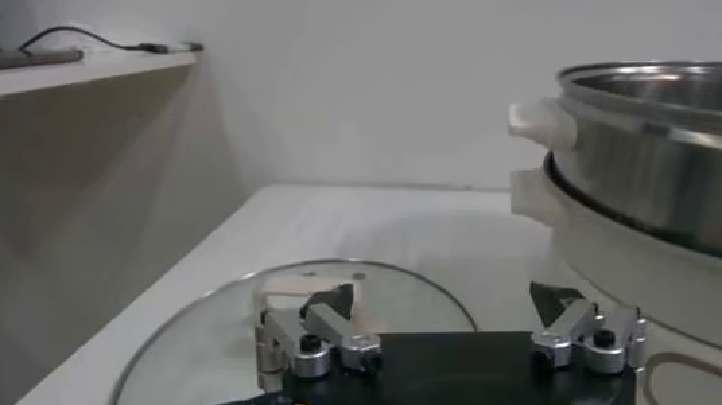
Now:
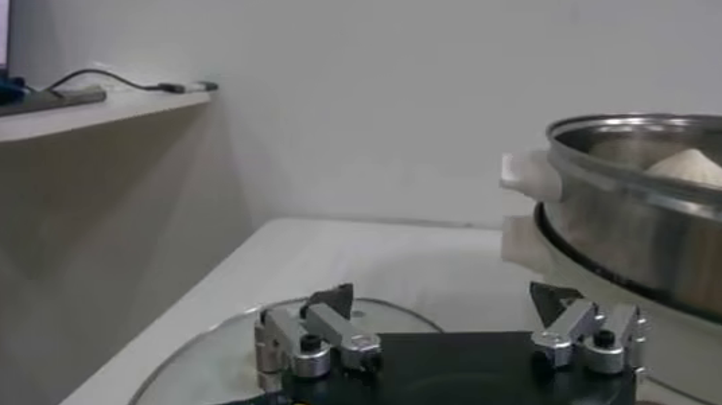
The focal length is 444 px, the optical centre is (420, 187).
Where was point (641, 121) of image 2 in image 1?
[657, 70]
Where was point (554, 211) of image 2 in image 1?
[567, 161]
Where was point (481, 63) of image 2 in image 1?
[480, 17]
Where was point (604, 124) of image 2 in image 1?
[617, 73]
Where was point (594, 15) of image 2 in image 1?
out of view
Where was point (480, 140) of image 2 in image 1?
[479, 99]
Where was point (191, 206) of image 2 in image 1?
[182, 175]
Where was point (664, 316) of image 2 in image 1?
[690, 262]
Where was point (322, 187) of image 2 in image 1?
[317, 152]
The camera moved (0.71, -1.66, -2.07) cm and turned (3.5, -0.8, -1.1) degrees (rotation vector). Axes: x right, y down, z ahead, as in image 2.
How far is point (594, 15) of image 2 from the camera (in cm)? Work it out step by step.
Same point in image 1: out of view, so can't triangulate
Depth ≈ 61.2 cm
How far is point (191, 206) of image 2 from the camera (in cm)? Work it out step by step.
Same point in image 1: (182, 175)
Lens distortion: small
With the camera's turn undone = (182, 175) rotated by (-3.5, 0.8, 1.1) degrees = (190, 198)
Disparity in y = 198 − 206 = -8 px, too small to triangulate
Depth ≈ 77.9 cm
